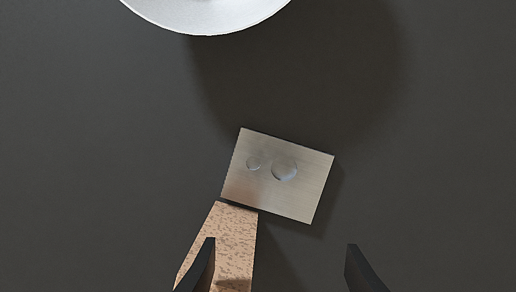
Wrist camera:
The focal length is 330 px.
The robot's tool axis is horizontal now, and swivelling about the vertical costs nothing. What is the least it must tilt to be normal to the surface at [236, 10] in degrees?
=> 33 deg.
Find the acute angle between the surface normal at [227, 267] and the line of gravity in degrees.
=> 90 deg.
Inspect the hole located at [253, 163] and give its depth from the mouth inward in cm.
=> 0.3 cm.
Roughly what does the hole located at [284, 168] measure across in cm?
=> 2.1 cm.
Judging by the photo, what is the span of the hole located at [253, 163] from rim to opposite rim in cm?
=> 1.2 cm.
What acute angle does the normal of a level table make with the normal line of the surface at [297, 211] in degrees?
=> 0 deg.
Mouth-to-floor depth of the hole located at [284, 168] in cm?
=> 0.8 cm.
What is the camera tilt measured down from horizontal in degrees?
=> 82 deg.
